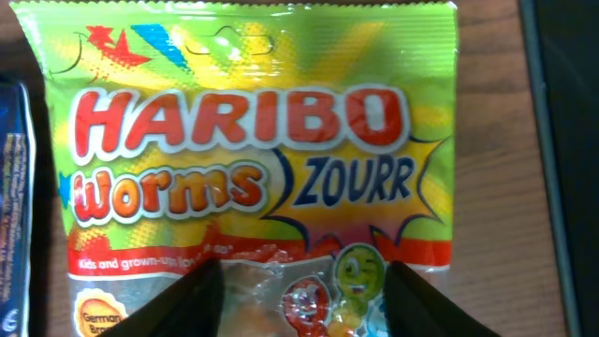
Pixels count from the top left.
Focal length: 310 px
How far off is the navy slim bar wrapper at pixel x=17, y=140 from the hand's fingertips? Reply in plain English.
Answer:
About 4.1 in from the navy slim bar wrapper at pixel x=17, y=140.
